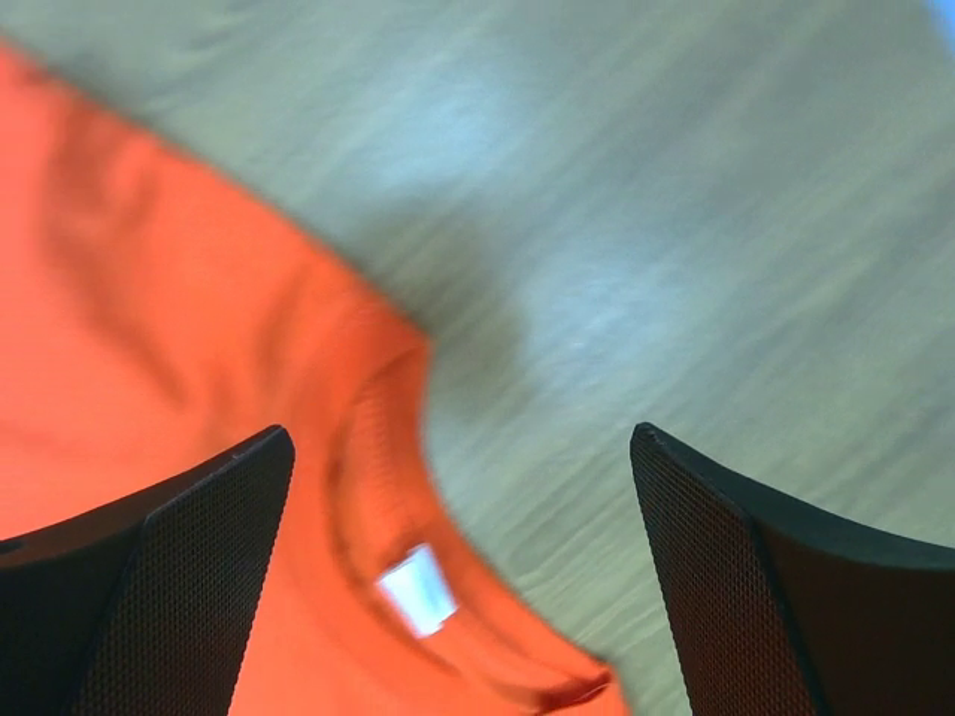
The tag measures 2.0 centimetres across.
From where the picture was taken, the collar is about 21.8 centimetres away.
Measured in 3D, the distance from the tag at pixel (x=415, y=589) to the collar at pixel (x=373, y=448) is 5.2 centimetres.
